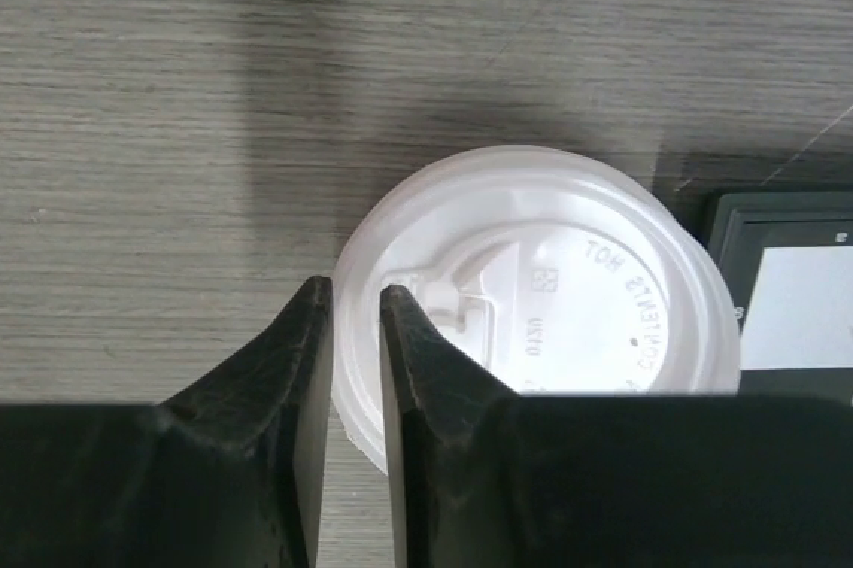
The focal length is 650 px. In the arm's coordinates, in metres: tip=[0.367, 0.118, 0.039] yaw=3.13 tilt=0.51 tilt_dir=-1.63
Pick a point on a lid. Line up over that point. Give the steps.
Lid: at (562, 281)
Going straight down, the gripper lands at: (354, 285)
Error right in the picture ≈ 0.048 m
Error up in the picture ≈ 0.005 m
Picture right, in the arm's axes = (cos(yaw), sin(yaw)) = (cos(3.13), sin(3.13)) = (-1.000, 0.012)
Picture up, in the arm's axes = (-sin(yaw), cos(yaw)) = (-0.012, -1.000)
Move = error right × picture right + error up × picture up = 0.048 × (-1.000, 0.012) + 0.005 × (-0.012, -1.000) = (-0.048, -0.004) m
New position = tip + move = (0.367, 0.118) + (-0.048, -0.004) = (0.319, 0.114) m
Distance to move = √((-0.048)² + (-0.004)²) = 0.048 m
Lined up before moving (within 0.02 m)? 0.048 ≥ 0.02, so no
